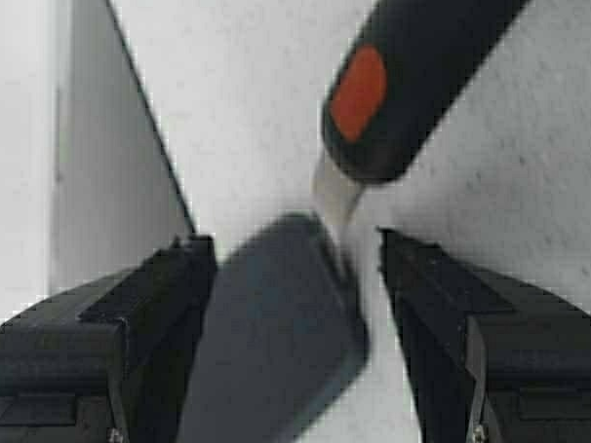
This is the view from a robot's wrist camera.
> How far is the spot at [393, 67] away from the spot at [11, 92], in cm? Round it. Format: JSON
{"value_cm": 49}
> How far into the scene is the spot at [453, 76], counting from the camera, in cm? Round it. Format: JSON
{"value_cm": 11}
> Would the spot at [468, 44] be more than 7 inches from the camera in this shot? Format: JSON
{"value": false}
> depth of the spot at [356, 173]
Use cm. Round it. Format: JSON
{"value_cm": 13}
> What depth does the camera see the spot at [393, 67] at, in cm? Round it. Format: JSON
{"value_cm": 11}
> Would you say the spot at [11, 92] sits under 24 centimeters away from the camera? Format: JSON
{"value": false}
